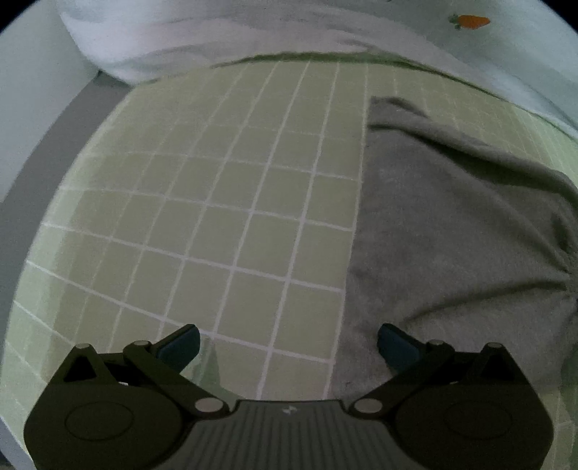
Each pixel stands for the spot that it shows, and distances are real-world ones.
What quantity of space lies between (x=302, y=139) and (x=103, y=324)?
229mm

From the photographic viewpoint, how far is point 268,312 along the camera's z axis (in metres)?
0.167

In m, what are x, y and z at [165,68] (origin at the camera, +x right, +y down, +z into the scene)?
(-0.184, -0.282, 0.291)

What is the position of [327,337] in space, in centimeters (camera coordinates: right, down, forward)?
(2.4, 5.0, 16.3)

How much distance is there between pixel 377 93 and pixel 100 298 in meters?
0.348

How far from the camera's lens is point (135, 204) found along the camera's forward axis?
207 mm

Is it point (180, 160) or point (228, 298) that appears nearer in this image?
point (228, 298)

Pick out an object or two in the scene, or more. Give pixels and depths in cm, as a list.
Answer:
- mat (216, 216): 19.3 cm

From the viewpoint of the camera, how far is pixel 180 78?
11.35 inches

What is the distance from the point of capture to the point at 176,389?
6.4 cm

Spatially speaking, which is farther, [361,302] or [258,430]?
[361,302]

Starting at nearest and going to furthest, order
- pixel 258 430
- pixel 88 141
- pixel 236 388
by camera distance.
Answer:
1. pixel 258 430
2. pixel 236 388
3. pixel 88 141

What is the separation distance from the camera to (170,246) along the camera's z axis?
187 millimetres

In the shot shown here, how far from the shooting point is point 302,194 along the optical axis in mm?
198

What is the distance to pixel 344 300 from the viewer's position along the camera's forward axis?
0.559 ft

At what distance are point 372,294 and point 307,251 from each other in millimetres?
52

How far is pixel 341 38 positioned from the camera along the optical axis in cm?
28.0

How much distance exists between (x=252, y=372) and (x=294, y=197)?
4.98 inches
